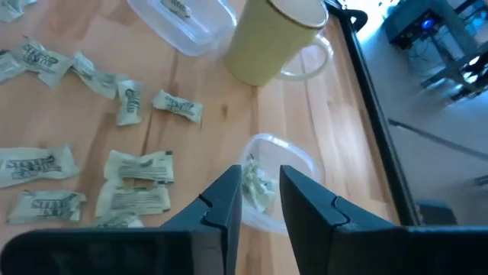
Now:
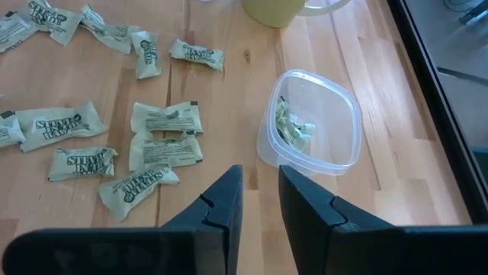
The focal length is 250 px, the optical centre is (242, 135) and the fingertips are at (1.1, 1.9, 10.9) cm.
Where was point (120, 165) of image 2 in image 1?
[86, 211]
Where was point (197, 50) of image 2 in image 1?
[178, 102]
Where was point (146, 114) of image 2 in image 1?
[120, 161]
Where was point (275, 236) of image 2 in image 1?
out of view
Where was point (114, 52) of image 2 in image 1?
[99, 96]
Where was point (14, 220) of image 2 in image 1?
out of view
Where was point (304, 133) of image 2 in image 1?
[269, 189]
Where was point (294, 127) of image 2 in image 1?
[260, 183]
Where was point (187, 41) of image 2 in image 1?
[171, 92]
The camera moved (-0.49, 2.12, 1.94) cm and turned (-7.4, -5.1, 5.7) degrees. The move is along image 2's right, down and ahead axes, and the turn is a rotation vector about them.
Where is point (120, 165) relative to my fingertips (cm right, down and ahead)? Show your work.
In image 1: (86, 211)
Lens distortion: small
Without the rotation = (86, 211) rotated by (7.4, 5.1, -5.7) degrees = (126, 187)
Shift in y = 187 - 165 = 22 px
Pixels from centre = 187 - 135 = 52 px
Depth = (focal length * move down - pixels from centre * move ahead) / shift = (250 * 2.12 - 52 * 1.94) / 22 = (530 - 100.88) / 22 = 429.12 / 22 = 19.5 cm
Right of the camera = (x - centre x) * depth / focal length = (120 - 242) * 19.5 / 250 = -9.5 cm
Down from the camera = (y - centre y) * depth / focal length = (165 - 135) * 19.5 / 250 = 2.3 cm
Offset = (right, down, depth) - fingertips = (-9.5, 2.3, 19.5) - (1.1, 1.9, 10.9) = (-10.6, 0.4, 8.6) cm
Between the fingers? no
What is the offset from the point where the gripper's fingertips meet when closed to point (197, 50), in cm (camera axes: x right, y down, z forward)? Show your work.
In image 1: (178, 102)
Lens distortion: small
Without the rotation = (178, 102) rotated by (7.4, 5.1, -5.7) degrees = (195, 75)
Shift in y = 75 - 50 = 25 px
Pixels from centre = 75 - 135 = -60 px
Depth = (focal length * move down - pixels from centre * move ahead) / shift = (250 * 2.12 - (-60) * 1.94) / 25 = (530 - (-116.4)) / 25 = 646.4 / 25 = 25.9 cm
Right of the camera = (x - centre x) * depth / focal length = (197 - 242) * 25.9 / 250 = -4.7 cm
Down from the camera = (y - centre y) * depth / focal length = (50 - 135) * 25.9 / 250 = -8.8 cm
Offset = (right, down, depth) - fingertips = (-4.7, -8.8, 25.9) - (1.1, 1.9, 10.9) = (-5.8, -10.7, 15.0) cm
Between the fingers? no
